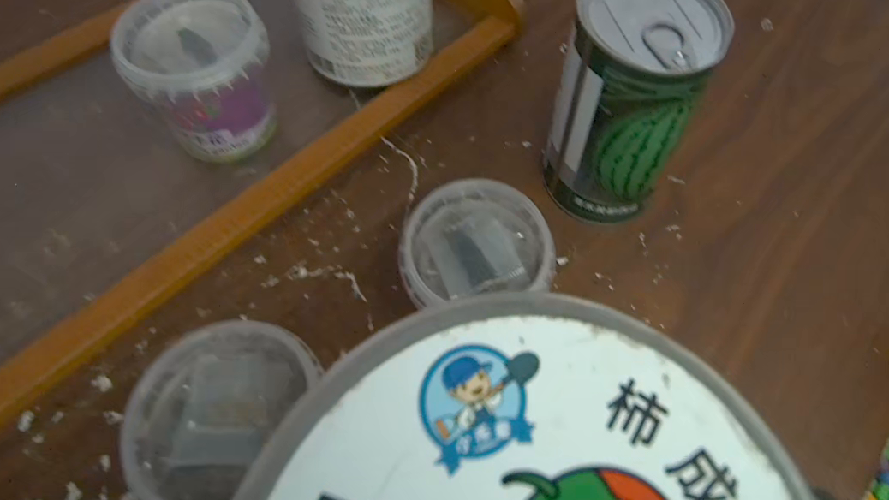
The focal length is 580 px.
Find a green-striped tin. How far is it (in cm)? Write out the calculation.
Location: (653, 26)
Opposite edges: (561, 77), (695, 105)
Span in pixels = √((695 - 561)² + (105 - 77)²) = 137 px
Real span ≈ 6.4 cm
Distance = focal length · real span / span in pixels = 580 · 6.4 / 137 = 27.1 cm
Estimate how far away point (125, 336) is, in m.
0.282
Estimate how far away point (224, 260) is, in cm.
30.8
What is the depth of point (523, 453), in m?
0.075
